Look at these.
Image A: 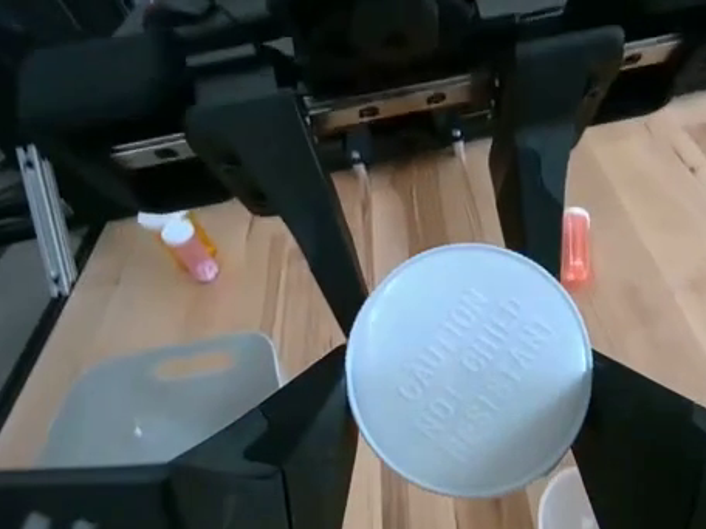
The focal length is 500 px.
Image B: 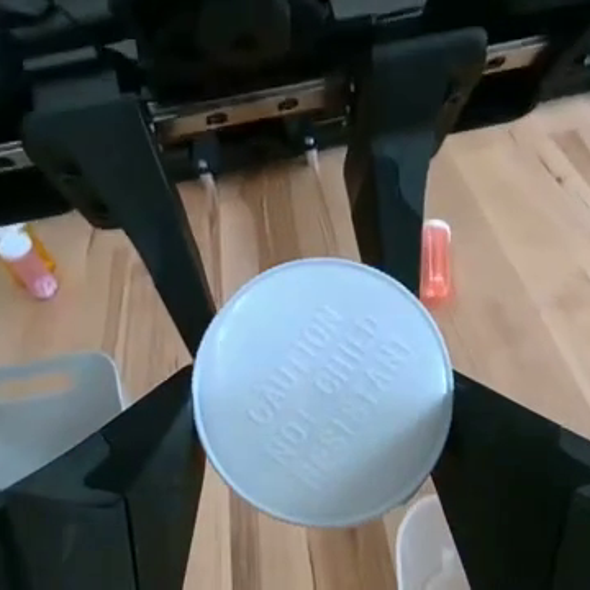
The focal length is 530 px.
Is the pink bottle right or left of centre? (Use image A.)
left

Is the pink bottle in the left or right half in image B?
left

